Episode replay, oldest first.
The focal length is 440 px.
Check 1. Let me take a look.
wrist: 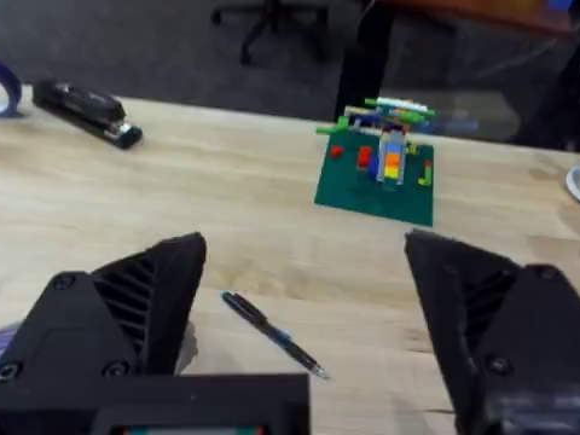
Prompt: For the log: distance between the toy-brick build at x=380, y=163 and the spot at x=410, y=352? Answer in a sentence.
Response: The toy-brick build at x=380, y=163 and the spot at x=410, y=352 sit about 9.0 inches from each other.

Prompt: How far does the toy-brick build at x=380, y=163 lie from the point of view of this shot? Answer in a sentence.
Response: Looking through the camera, the toy-brick build at x=380, y=163 is about 21.9 inches away.

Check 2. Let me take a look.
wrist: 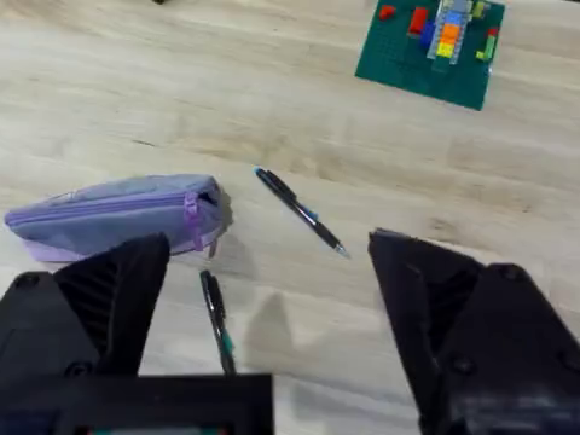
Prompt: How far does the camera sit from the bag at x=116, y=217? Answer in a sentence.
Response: From the lens, the bag at x=116, y=217 is about 16.3 inches away.

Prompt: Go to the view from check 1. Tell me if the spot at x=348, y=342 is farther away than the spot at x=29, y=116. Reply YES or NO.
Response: NO

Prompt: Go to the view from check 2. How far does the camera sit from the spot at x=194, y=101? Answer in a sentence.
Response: The camera is separated from the spot at x=194, y=101 by 21.7 inches.

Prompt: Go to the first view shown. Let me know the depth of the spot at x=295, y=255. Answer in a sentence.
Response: The z-distance from the camera to the spot at x=295, y=255 is 21.3 inches.

